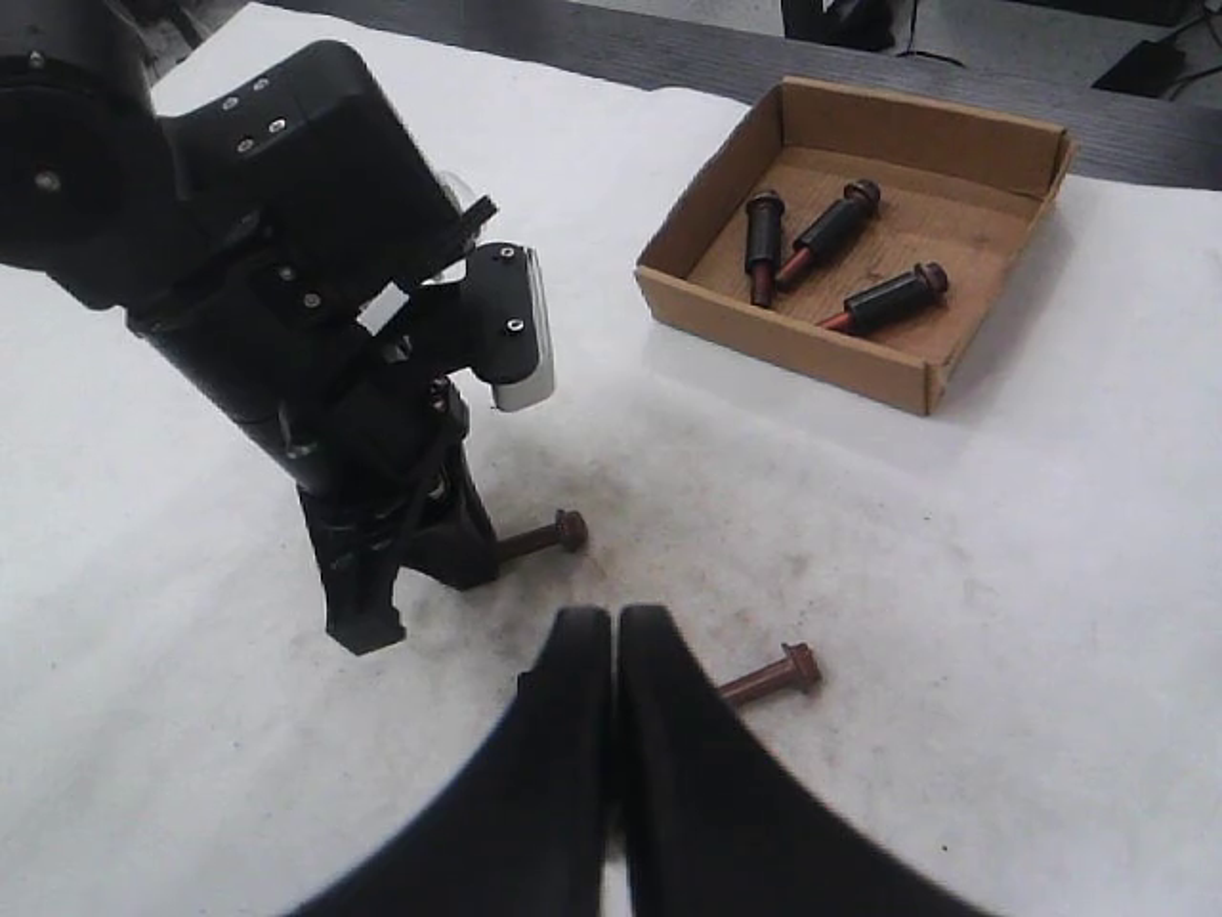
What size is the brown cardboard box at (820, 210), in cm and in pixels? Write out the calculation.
Real size: about 16.1 cm
Opposite edges: (702, 168), (1004, 277)
Size in pixels = sqrt((1004 - 702)^2 + (277 - 168)^2) = 321 px
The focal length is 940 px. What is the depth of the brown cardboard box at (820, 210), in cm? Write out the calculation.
Distance from the camera = focal length * real size / size in pixels = 940 * 16.1 / 321 = 47.1 cm
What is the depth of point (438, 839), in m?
0.07
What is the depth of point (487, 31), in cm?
69.7
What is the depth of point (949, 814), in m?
0.33
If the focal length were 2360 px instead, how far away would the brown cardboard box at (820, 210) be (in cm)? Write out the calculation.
Distance from the camera = focal length * real size / size in pixels = 2360 * 16.1 / 321 = 118.4 cm
